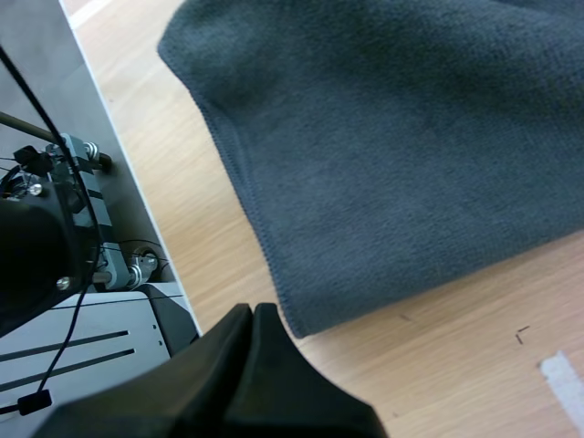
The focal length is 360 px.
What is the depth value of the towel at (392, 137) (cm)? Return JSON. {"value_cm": 17.0}
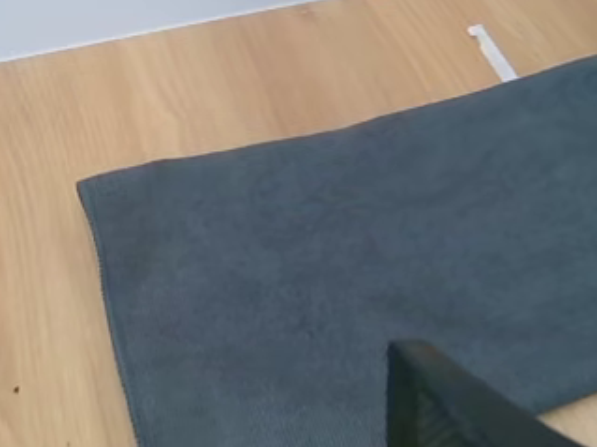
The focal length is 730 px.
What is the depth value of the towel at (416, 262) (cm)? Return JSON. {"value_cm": 39.9}
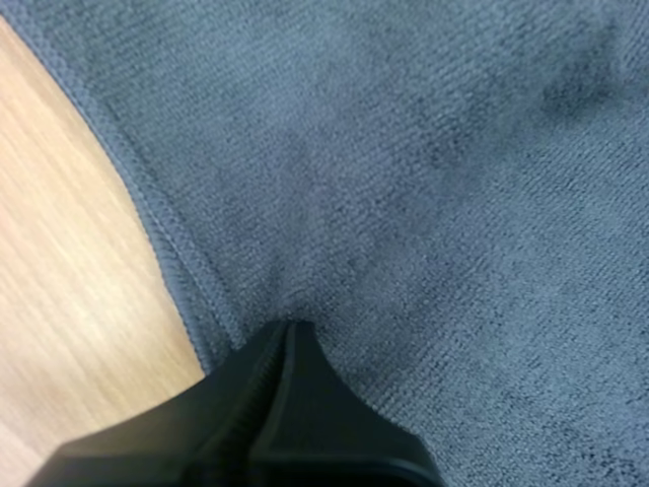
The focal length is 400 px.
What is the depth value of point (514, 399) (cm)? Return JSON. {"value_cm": 13.6}
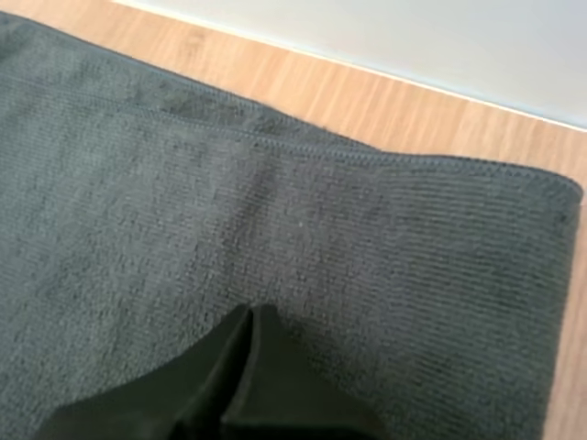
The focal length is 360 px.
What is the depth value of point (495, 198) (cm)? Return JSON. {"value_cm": 12.1}
